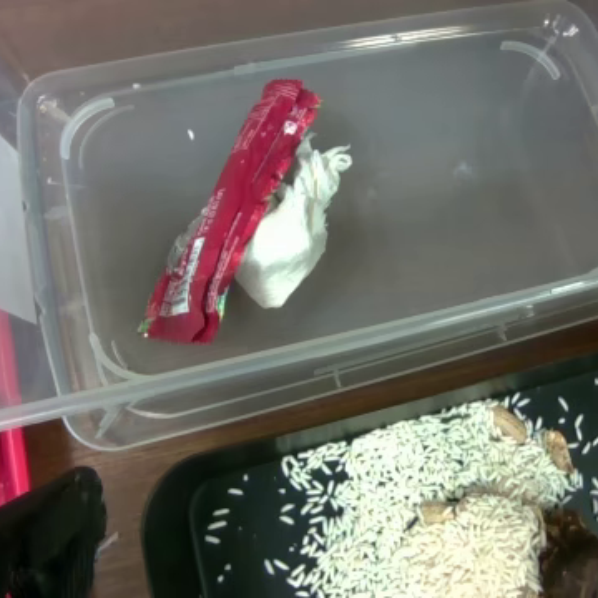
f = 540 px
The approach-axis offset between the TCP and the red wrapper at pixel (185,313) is 116 millimetres.
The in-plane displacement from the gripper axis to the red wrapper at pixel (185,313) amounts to 70 millimetres left and 22 millimetres down.
